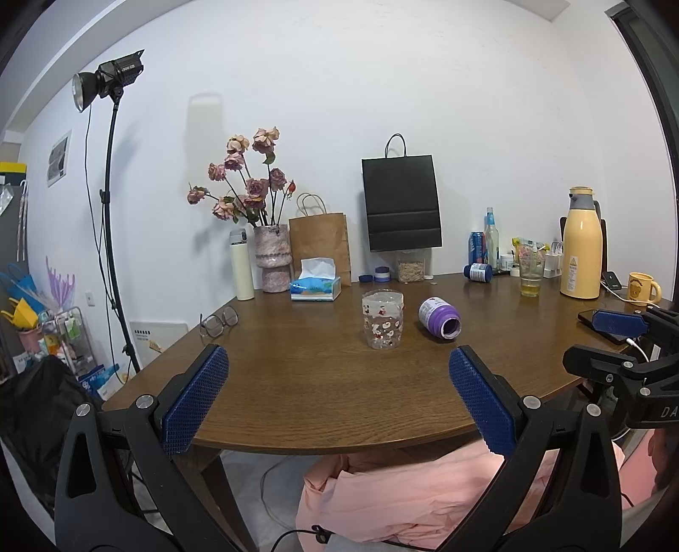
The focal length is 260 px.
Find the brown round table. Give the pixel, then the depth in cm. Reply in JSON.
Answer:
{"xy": [297, 382], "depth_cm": 35.5}

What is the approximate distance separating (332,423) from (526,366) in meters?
0.295

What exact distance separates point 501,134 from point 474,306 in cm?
87.2

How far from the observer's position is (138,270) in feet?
3.357

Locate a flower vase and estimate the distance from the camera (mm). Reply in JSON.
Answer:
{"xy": [272, 259], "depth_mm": 890}

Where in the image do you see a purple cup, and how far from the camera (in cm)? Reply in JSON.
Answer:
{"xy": [439, 317], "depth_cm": 43.0}

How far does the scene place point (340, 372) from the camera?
14.86 inches

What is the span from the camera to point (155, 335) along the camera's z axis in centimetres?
107.8

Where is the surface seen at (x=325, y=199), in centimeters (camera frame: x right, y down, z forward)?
(-4.6, -27.0, 97.2)

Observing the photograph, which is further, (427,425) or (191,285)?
(191,285)

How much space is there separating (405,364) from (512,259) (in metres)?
0.866

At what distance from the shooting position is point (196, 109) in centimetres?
90.2

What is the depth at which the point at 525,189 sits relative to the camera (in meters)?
0.940

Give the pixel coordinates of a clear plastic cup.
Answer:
[382, 319]

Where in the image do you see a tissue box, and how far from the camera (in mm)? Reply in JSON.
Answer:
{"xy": [315, 287], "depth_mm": 764}

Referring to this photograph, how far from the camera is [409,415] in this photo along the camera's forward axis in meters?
0.262

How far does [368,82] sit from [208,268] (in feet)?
3.413

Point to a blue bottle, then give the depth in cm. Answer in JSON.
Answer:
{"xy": [478, 272], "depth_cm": 80.0}

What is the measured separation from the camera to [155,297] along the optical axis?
3.430ft

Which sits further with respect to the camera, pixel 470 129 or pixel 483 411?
pixel 470 129

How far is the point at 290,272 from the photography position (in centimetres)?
95.7

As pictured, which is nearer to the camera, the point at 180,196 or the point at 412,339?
the point at 412,339

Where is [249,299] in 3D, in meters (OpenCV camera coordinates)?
(-0.298, 0.099, 0.843)
